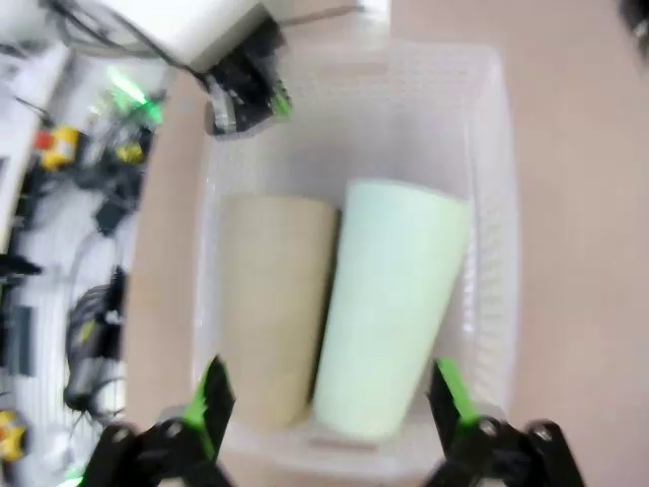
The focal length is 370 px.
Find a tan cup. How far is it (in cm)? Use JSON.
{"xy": [278, 238], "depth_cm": 21.7}
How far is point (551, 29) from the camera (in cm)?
30.1
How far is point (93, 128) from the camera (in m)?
0.57
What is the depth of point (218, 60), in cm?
18.8
